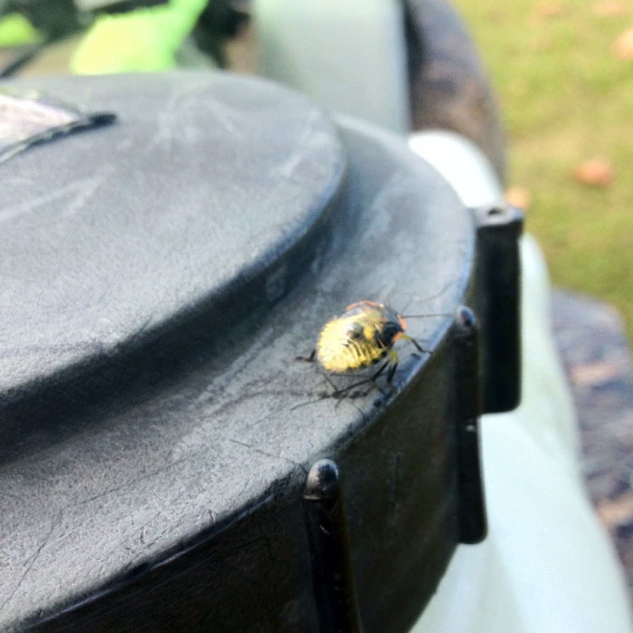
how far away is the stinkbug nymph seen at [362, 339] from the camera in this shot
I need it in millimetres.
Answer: ~121 millimeters
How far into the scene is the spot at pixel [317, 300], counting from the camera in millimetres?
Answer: ~131 millimeters
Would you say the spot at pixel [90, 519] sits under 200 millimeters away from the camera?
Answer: yep
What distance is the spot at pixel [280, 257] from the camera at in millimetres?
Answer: ~125 millimeters
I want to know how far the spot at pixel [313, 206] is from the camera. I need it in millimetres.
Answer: ~132 millimeters
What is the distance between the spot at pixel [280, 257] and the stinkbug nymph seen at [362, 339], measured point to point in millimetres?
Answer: ~12 millimeters
